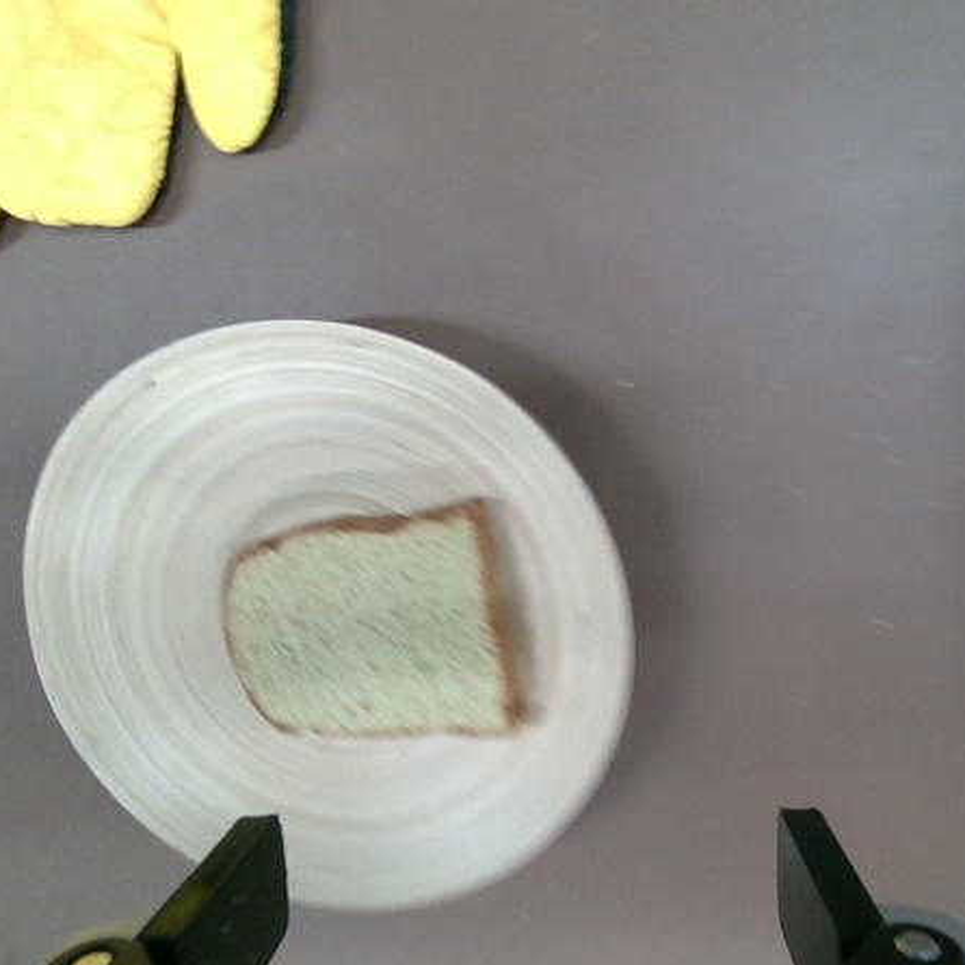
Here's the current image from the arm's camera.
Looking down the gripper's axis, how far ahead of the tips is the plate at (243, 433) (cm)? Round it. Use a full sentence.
For the fingertips to be even with the plate at (243, 433), the arm must advance 25 cm.
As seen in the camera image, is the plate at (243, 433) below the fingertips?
No.
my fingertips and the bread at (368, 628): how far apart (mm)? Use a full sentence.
Measured at the fingertips, my distance to the bread at (368, 628) is 259 mm.
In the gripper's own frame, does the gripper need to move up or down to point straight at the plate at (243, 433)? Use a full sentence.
In the end effector's frame, the vertical direction toward the plate at (243, 433) is up.
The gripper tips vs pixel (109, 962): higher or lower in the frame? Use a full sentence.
In the frame, the gripper tips appear higher than pixel (109, 962).
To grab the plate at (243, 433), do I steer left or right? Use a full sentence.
The lateral correction needed for the plate at (243, 433) is to the left.
